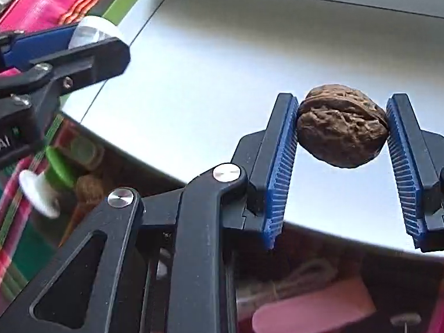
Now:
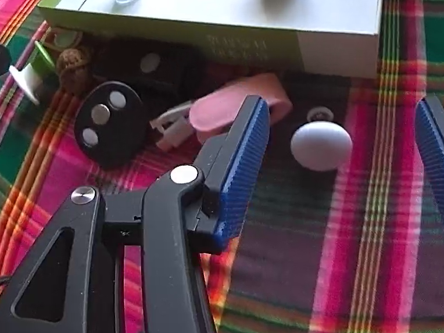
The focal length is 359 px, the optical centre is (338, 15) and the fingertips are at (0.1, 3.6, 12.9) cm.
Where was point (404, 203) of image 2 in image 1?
out of view
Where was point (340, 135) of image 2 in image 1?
out of view
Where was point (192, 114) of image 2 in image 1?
[256, 319]
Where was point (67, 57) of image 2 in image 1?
[87, 189]
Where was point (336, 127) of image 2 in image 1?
out of view
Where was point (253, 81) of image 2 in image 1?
[332, 291]
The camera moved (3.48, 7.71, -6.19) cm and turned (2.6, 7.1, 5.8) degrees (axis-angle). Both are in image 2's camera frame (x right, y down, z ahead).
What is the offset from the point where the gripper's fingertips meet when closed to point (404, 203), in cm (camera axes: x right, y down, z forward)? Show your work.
Match in image 1: out of view, so can't triangulate
Estimated depth ≈ 13.7 cm
Right of the camera ≈ 2.9 cm
Down from the camera ≈ 8.1 cm
Offset = (right, down, depth) − fingertips = (2.9, 8.1, 13.7) − (0.1, 3.6, 12.9) = (2.8, 4.5, 0.8) cm
Between the fingers? no
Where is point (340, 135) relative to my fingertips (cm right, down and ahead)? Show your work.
Match in image 1: out of view, so can't triangulate
Estimated depth ≈ 14.2 cm
Right of the camera ≈ 0.1 cm
Down from the camera ≈ 4.9 cm
Offset = (right, down, depth) − fingertips = (0.1, 4.9, 14.2) − (0.1, 3.6, 12.9) = (0.0, 1.3, 1.3) cm
Between the fingers? maybe
